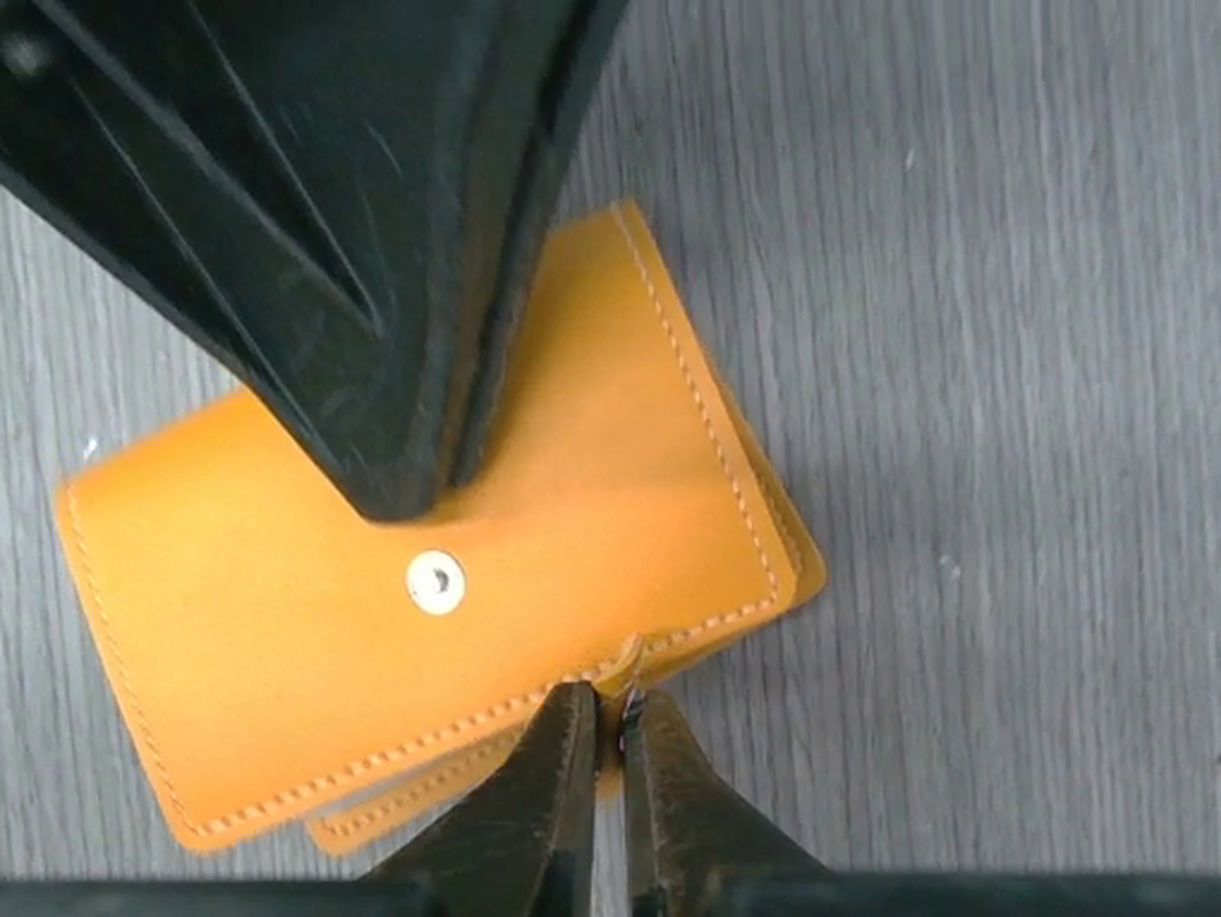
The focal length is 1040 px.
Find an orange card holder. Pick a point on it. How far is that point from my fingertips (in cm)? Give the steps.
Where the fingertips would meet: at (605, 713), depth ≈ 14.9 cm
Orange card holder: at (338, 652), depth ≈ 15.9 cm
Forward = object depth - fingertip depth = 15.9 - 14.9 = 1.0 cm
Right of the fingertips ≈ -4.1 cm
Down from the fingertips ≈ -0.8 cm
Distance = √(forward² + right² + down²) = √(1.0² + (-4.1)² + (-0.8)²) = 4.3 cm
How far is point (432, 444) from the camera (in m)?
0.14
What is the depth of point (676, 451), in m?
0.16
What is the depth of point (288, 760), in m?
0.16
